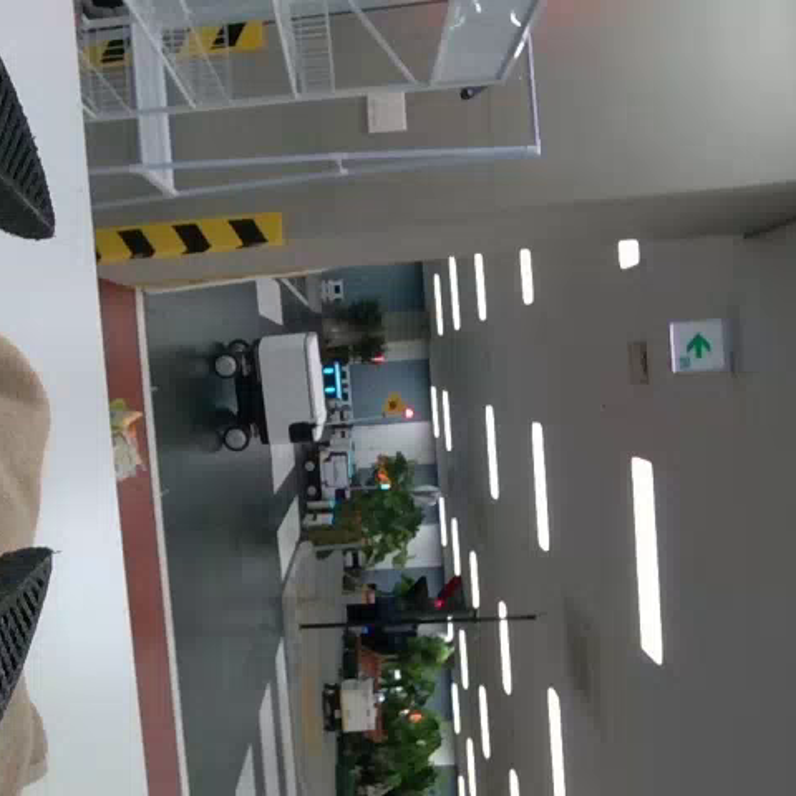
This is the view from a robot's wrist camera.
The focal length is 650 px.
Can you estimate how wide the white label at 697,344 actually is? Use cm. No need to be exact. Spell it out.
=> Twenty-four centimetres.
Where along the depth axis is the white label at 697,344, counting from the camera? Use cm. No need to be exact. Spell it out.
=> Two hundred ninety centimetres.
